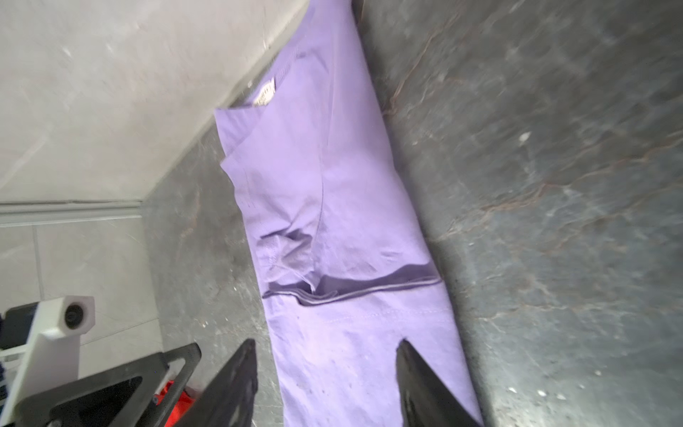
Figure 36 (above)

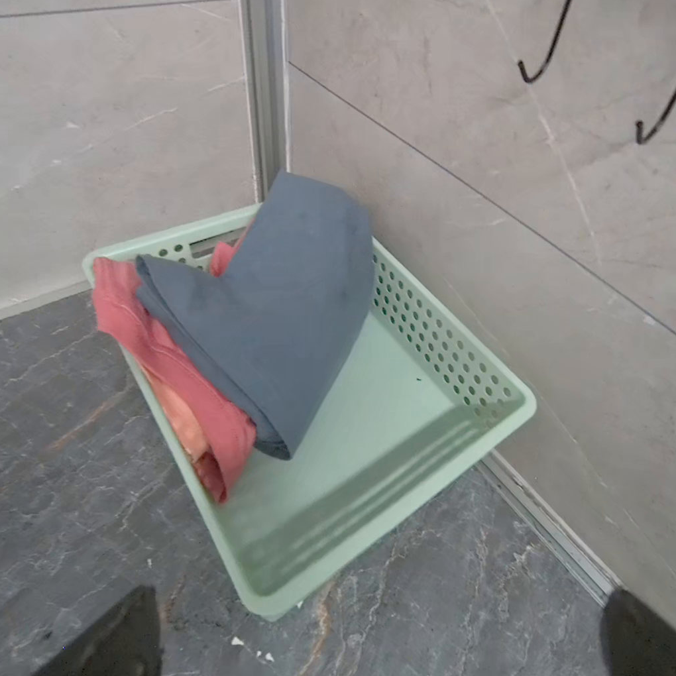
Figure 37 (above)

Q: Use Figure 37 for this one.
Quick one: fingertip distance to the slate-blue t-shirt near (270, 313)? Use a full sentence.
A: Measured from the fingertips, the slate-blue t-shirt near (270, 313) is 0.280 m away.
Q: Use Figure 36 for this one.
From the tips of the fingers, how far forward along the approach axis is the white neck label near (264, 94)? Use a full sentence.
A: The axial distance from the jaws to the white neck label near (264, 94) is 0.224 m.
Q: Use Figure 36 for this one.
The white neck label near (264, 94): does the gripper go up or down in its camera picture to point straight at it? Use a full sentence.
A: In my own camera frame, to point at the white neck label near (264, 94) I have to go up.
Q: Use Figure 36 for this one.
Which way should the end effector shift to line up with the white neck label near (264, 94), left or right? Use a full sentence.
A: The white neck label near (264, 94) lies to the gripper's left.
